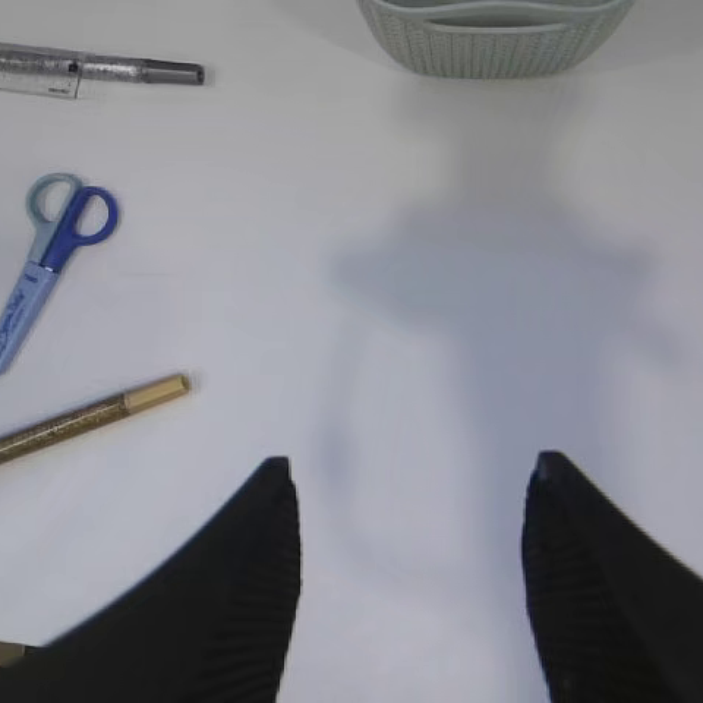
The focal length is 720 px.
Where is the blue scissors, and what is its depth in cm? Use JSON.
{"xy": [44, 270], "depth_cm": 41.4}
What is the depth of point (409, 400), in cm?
40.1
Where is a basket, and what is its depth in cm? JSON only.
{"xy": [491, 37], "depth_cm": 35.2}
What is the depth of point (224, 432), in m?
0.40
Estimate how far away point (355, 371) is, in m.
0.41
